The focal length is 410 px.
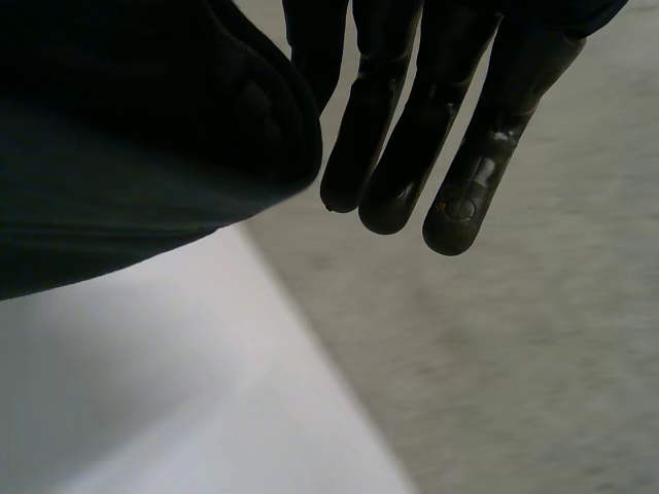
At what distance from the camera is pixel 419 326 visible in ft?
1.775

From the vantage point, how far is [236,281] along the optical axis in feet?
1.486

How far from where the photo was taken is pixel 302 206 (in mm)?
571

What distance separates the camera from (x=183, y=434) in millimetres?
245

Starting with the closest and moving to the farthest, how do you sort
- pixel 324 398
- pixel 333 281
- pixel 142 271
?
pixel 142 271 < pixel 324 398 < pixel 333 281

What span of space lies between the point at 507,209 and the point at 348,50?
0.986 feet

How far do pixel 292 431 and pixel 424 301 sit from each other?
25.8 cm

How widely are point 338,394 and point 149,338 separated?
0.997 feet

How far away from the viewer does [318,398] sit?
0.450 m

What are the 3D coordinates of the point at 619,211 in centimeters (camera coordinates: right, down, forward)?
(35.8, -3.9, 49.0)

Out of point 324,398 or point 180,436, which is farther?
point 324,398

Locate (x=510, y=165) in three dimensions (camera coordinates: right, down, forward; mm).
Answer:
(234, -100, 514)

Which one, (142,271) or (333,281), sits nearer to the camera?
(142,271)

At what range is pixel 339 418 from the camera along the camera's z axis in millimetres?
468

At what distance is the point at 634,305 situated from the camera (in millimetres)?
488

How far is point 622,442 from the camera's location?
49.4cm

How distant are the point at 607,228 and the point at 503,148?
1.559 feet

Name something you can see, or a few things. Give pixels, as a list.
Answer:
- cloth (125,154)
